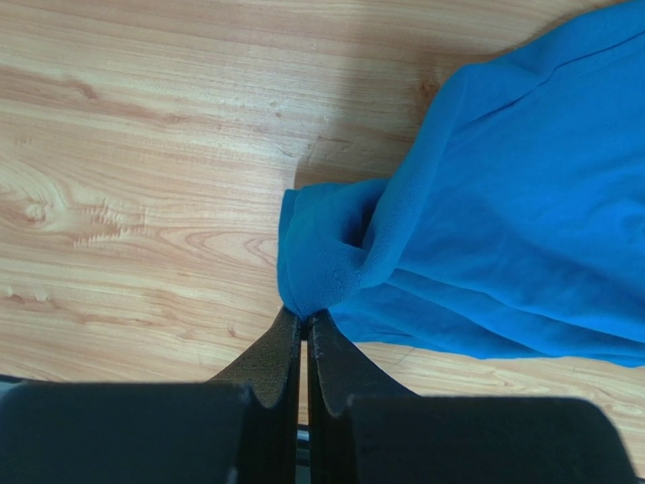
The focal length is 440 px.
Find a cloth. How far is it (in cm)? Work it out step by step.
Position in the image: (535, 246)
Endpoints: (504, 55), (504, 357)
Size in the image = 357 − 55 = 302 px
Physical size ≈ 19.8 cm
Distance from the camera = focal length × physical size / size in the image = 440 × 19.8 / 302 = 28.8 cm
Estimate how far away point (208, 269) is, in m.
0.324
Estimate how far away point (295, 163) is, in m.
0.284
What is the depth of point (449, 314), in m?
0.305
